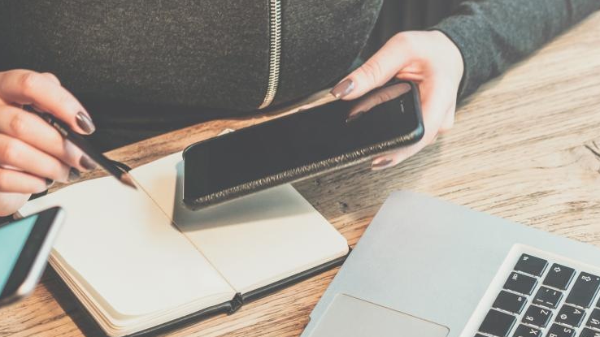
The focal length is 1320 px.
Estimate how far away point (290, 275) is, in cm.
81.7
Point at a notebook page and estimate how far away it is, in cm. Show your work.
Location: (247, 229)
Edge pixels: (132, 175), (332, 260)
Span in the image = √((332 - 132)² + (260 - 175)²) = 217 px
Real span ≈ 13.7 cm
Depth = focal length · real span / span in the image = 1320 · 13.7 / 217 = 83.3 cm
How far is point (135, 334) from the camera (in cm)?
77.6
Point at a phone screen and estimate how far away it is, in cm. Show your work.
Location: (303, 139)
Edge pixels: (186, 174), (417, 106)
Span in the image = √((417 - 186)² + (174 - 106)²) = 241 px
Real span ≈ 15.3 cm
Depth = focal length · real span / span in the image = 1320 · 15.3 / 241 = 83.8 cm
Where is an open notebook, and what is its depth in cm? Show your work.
Location: (180, 249)
Edge pixels: (51, 256), (347, 247)
Span in the image = √((347 - 51)² + (256 - 247)²) = 296 px
Real span ≈ 18.3 cm
Depth = focal length · real span / span in the image = 1320 · 18.3 / 296 = 81.6 cm
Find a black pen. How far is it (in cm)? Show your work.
Location: (88, 149)
Edge pixels: (25, 105), (139, 188)
Span in the image = √((139 - 25)² + (188 - 105)²) = 141 px
Real span ≈ 8.7 cm
Depth = focal length · real span / span in the image = 1320 · 8.7 / 141 = 81.4 cm
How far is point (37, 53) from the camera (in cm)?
94.1
